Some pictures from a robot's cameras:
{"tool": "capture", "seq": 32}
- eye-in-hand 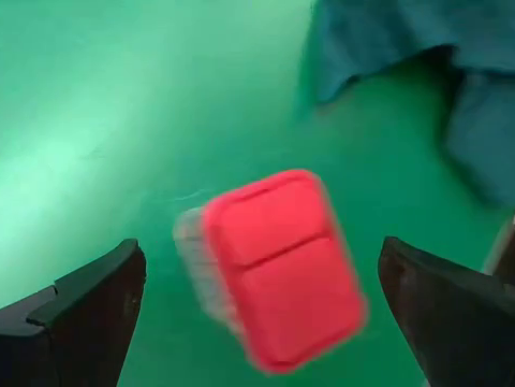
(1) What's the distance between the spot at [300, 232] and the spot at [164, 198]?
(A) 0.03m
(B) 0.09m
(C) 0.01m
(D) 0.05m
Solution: B
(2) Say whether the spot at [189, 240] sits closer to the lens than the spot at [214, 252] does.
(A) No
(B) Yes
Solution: A
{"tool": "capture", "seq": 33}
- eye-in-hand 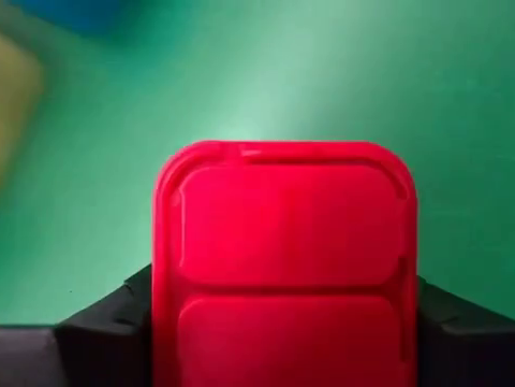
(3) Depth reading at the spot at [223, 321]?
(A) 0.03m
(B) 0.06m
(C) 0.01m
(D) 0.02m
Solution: B
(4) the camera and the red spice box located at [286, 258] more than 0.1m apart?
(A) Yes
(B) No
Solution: B
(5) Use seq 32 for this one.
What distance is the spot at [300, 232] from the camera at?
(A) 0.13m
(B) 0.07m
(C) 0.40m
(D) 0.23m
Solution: A
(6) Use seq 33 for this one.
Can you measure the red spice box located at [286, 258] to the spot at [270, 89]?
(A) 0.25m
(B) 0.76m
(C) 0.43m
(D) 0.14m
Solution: D
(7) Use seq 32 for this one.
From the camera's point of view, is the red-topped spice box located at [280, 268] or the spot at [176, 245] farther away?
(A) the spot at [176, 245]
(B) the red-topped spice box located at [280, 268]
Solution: A
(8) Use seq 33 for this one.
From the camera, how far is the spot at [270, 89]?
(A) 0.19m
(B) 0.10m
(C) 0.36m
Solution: A
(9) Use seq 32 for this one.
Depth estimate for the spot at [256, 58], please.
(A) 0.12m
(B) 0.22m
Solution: B
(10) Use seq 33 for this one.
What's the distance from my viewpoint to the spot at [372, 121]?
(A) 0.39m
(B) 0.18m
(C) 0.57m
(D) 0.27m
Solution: B
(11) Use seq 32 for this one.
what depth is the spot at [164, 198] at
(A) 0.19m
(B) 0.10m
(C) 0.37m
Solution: A
